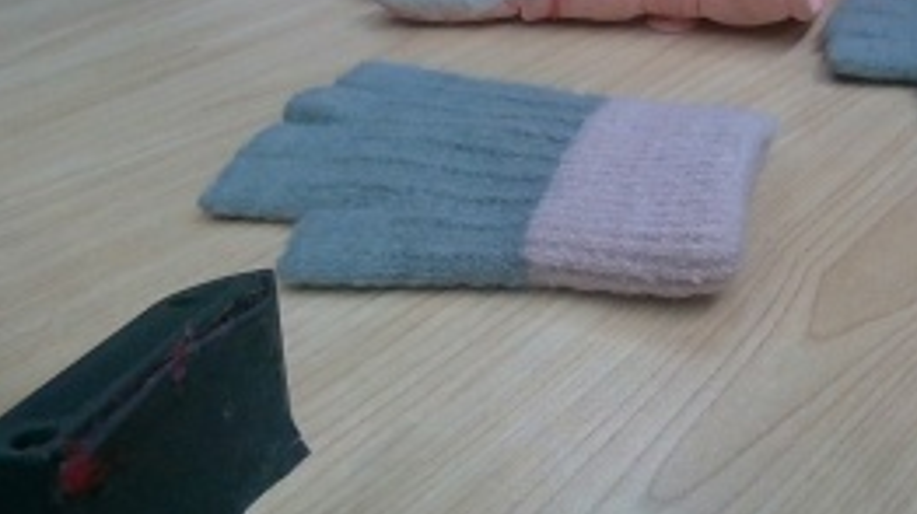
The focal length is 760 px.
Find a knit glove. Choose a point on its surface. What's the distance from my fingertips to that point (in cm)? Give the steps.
Where the fingertips would meet: at (635, 330), depth: about 11.4 cm
Knit glove: at (449, 180), depth: about 21.5 cm
Ahead = object depth - fingertip depth = 21.5 - 11.4 = 10.1 cm
Right of the fingertips: about -4.4 cm
Down from the fingertips: about -3.6 cm
Total distance = sqrt(ahead^2 + right^2 + down^2) = sqrt(10.1^2 + (-4.4)^2 + (-3.6)^2) = 11.6 cm
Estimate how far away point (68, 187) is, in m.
0.240
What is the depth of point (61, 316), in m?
0.192
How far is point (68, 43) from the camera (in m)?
0.332
